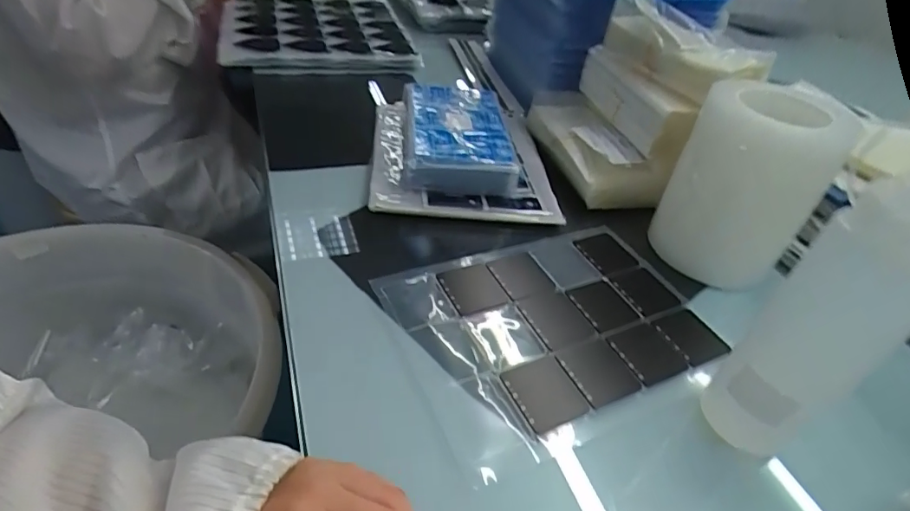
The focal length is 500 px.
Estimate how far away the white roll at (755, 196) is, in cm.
49.6
